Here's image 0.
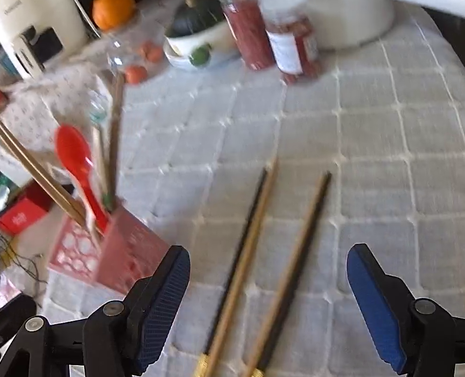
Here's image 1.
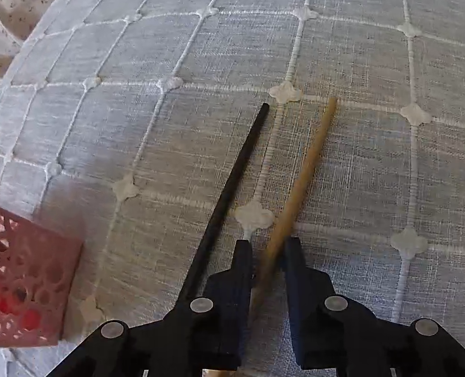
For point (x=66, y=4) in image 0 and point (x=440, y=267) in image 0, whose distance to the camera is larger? point (x=66, y=4) in image 0
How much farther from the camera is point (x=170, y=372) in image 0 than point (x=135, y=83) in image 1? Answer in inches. 2.1
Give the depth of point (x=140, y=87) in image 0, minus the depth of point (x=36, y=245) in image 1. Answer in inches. 15.8
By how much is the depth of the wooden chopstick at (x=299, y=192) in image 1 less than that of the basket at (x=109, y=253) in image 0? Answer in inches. 3.3
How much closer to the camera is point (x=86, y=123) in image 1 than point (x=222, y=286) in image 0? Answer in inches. 3.3
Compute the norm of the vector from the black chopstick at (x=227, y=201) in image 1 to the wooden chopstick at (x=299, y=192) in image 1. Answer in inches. 1.3
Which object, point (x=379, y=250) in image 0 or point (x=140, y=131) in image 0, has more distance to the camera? point (x=140, y=131) in image 0
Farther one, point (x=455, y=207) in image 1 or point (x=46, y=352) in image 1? point (x=46, y=352) in image 1
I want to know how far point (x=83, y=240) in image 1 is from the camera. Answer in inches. 5.9
